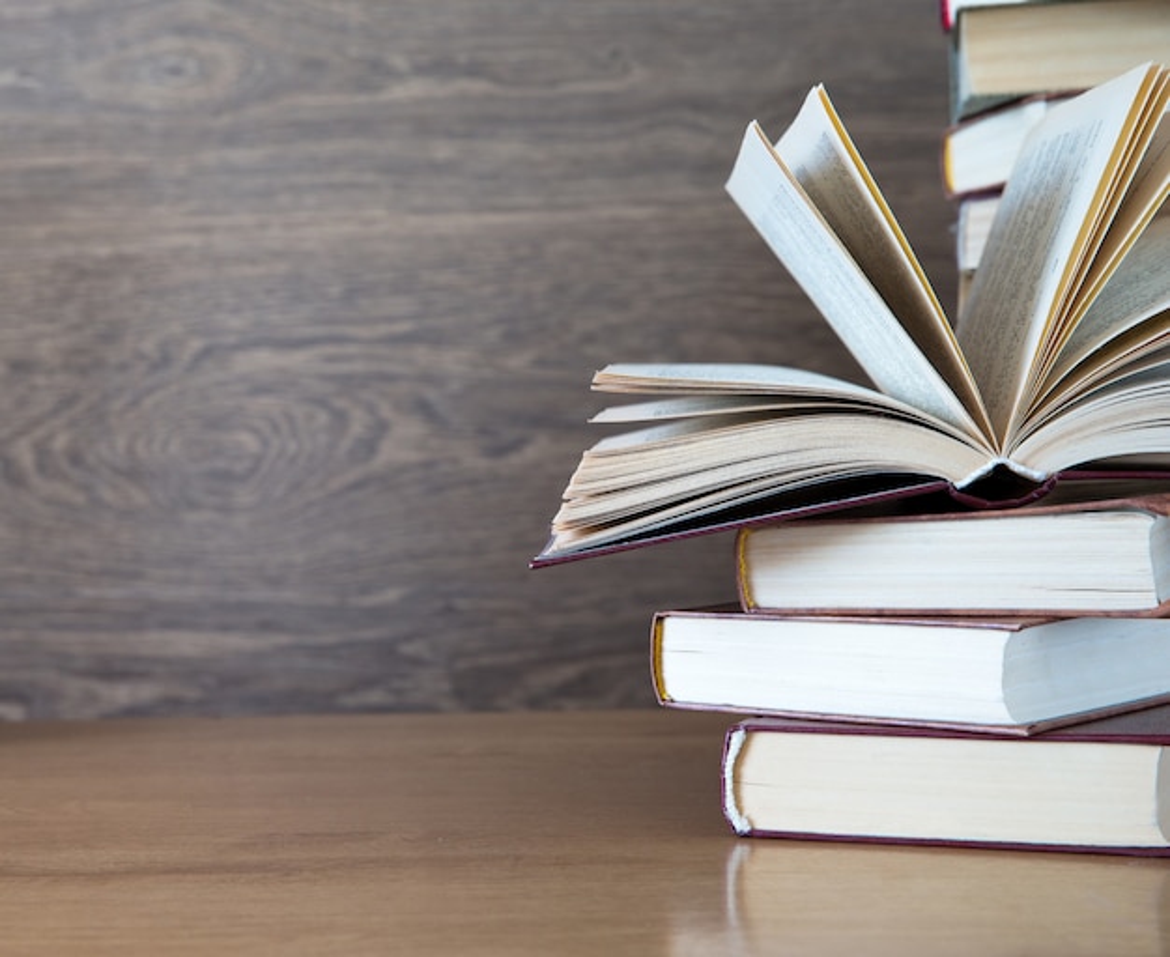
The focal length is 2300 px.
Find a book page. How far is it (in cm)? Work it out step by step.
Position in the image: (1041, 238)
Endpoints: (997, 432), (1135, 70)
Span in the image = sqrt((1135 - 997)**2 + (432 - 70)**2) = 387 px
Physical span ~ 12.3 cm
Distance from the camera = focal length * physical span / span in the image = 2300 * 12.3 / 387 = 73.1 cm
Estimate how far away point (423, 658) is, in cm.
105.1
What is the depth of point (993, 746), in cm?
69.0
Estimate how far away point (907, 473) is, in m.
0.705
